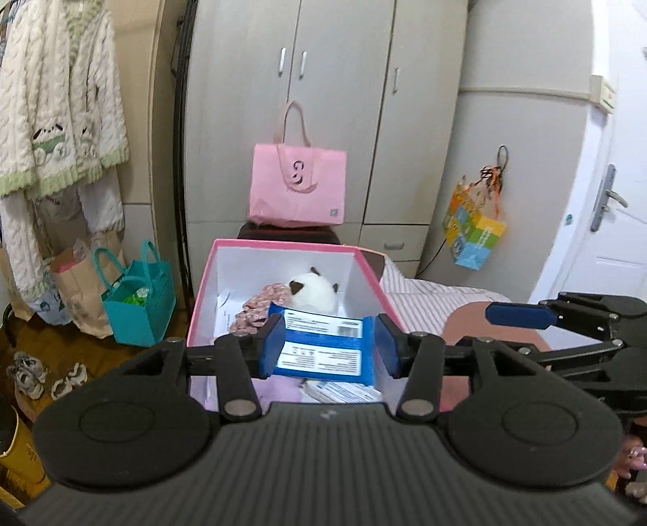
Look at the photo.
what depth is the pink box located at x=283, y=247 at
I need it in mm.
418 mm.
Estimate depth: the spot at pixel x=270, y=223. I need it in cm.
99.3 cm.
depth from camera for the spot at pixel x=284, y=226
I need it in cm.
100.6 cm.
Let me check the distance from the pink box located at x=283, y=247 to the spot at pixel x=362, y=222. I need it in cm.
85.7 cm.
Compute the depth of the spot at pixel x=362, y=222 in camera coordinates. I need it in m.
1.241 m.
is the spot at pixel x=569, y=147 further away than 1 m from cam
No.
